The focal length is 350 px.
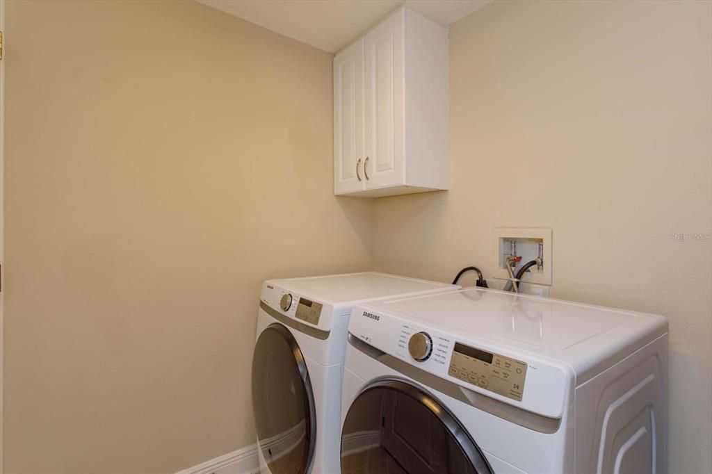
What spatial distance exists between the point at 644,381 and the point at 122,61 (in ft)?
6.80

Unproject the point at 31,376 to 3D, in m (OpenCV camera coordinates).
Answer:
(-1.18, 0.51, 1.26)

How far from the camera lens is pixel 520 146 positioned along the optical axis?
1.45 m

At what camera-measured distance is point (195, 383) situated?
1.60 metres

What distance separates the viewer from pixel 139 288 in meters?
1.46

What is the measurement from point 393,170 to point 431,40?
0.66 m

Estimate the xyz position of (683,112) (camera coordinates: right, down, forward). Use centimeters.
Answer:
(98, -37, 103)

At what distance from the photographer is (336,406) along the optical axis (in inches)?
44.0

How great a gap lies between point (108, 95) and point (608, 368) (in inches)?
73.2

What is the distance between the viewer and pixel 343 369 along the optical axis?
1.11 metres

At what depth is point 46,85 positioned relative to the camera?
4.17 feet

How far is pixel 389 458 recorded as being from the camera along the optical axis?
87 centimetres

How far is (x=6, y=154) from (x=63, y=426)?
40.2 inches

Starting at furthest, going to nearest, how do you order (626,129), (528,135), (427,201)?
(427,201), (528,135), (626,129)

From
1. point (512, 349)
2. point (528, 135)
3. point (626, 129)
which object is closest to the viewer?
point (512, 349)

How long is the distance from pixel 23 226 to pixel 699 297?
222 cm

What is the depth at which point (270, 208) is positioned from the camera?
181 centimetres

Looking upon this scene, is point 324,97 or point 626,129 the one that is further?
point 324,97

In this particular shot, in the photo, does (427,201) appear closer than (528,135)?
No

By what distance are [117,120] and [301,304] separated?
1059mm

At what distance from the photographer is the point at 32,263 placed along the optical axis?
4.13 feet

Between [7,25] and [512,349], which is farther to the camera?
[7,25]

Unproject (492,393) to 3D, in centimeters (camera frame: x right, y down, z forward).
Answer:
(27, 30, 67)
